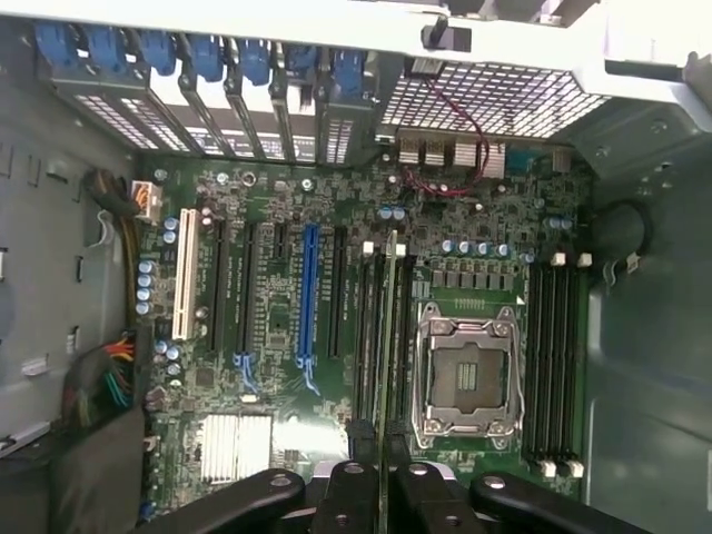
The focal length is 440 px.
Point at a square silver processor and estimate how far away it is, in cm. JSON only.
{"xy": [465, 366], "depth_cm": 31.4}
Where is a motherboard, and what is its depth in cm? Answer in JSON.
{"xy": [315, 299], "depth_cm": 30.8}
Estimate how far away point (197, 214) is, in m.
0.293
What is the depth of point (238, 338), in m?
0.294
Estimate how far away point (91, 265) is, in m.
0.251
